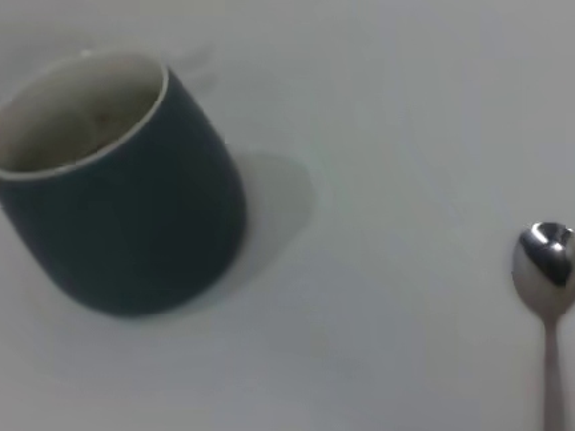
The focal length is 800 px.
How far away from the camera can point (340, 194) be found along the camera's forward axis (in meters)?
0.364

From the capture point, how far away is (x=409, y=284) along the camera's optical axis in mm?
318

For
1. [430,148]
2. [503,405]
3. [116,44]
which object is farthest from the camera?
[116,44]

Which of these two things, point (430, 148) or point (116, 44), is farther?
point (116, 44)

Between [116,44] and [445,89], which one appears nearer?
[445,89]

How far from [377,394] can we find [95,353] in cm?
12.7

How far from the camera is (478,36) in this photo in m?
0.411

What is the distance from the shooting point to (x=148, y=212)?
309mm

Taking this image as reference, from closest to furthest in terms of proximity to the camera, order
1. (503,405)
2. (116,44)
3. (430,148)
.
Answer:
(503,405)
(430,148)
(116,44)

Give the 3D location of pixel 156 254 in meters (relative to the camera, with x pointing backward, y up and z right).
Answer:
(-0.322, -0.016, -0.052)

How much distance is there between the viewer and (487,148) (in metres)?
0.355

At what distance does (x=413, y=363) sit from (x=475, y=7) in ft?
0.724

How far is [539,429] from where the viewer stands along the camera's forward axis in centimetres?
26.2

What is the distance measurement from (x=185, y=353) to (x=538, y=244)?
146 mm

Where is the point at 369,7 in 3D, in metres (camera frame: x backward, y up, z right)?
(-0.460, 0.119, 0.047)

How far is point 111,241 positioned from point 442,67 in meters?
0.191

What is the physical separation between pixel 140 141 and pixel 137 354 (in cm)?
9.5

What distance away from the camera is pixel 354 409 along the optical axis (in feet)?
0.945

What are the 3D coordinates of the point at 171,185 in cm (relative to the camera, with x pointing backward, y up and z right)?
(-31.1, 1.2, -4.5)

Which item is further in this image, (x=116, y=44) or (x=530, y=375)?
(x=116, y=44)

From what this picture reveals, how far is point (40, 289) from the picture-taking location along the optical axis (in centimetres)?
38.4

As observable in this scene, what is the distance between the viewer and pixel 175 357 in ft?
1.083
